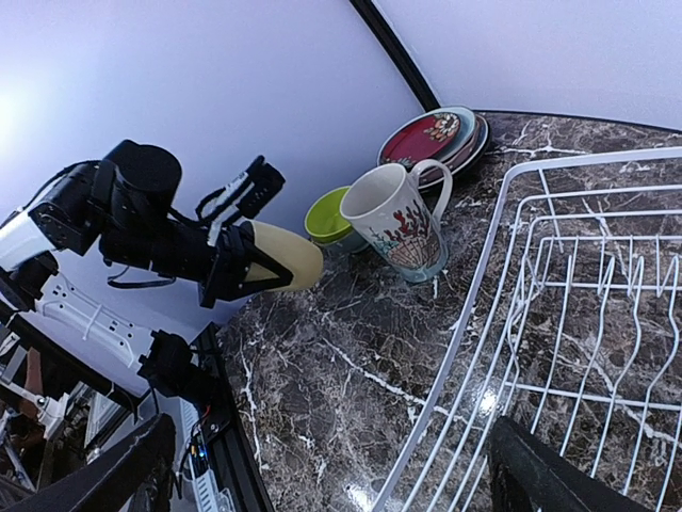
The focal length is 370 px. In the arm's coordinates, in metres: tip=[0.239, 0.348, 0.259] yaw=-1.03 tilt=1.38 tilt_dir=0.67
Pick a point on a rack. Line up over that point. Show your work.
Rack: pixel (565, 344)
Spot straight below the gripper: below the image
Gap right in the image ~ 0.096 m
Gap up in the image ~ 0.136 m
Image right, in the arm's axes = (cos(yaw), sin(yaw)) = (cos(-1.03), sin(-1.03)) = (0.515, -0.857)
Image up, in the arm's axes = (-sin(yaw), cos(yaw)) = (0.857, 0.515)
Move = gap right * image right + gap up * image up = 0.096 * (0.515, -0.857) + 0.136 * (0.857, 0.515) = (0.166, -0.012) m
New position = tip + move = (0.239, 0.348) + (0.166, -0.012) = (0.405, 0.336) m
Distance to move = sqrt(0.166**2 + (-0.012)**2) = 0.166 m
Lined up before the move (within 0.02 m)? 0.166 >= 0.02, so no
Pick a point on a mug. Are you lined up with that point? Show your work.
Mug: pixel (385, 208)
Spot straight below the gripper: below the image
Gap right in the image ~ -0.012 m
Gap up in the image ~ 0.294 m
Image right, in the arm's axes = (cos(yaw), sin(yaw)) = (cos(-1.03), sin(-1.03)) = (0.515, -0.857)
Image up, in the arm's axes = (-sin(yaw), cos(yaw)) = (0.857, 0.515)
Move = gap right * image right + gap up * image up = -0.012 * (0.515, -0.857) + 0.294 * (0.857, 0.515) = (0.246, 0.162) m
New position = tip + move = (0.239, 0.348) + (0.246, 0.162) = (0.485, 0.510) m
Distance to move = sqrt(0.246**2 + 0.162**2) = 0.295 m
Lined up (within 0.02 m)? 0.295 >= 0.02, so no
